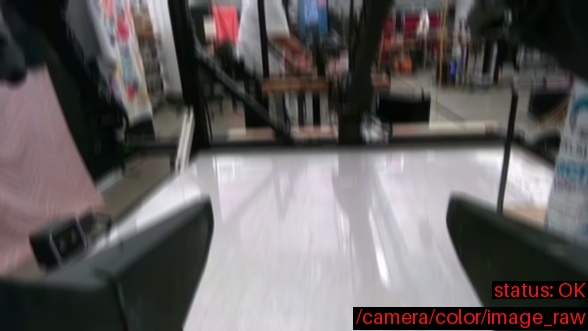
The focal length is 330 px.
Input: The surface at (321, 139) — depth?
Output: roughly 0.837m
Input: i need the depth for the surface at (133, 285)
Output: roughly 0.065m
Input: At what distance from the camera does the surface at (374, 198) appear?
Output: roughly 0.550m
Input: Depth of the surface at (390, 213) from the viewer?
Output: roughly 0.501m
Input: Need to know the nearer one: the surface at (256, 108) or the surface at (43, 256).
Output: the surface at (43, 256)
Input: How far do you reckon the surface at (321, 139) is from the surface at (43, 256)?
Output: roughly 0.599m
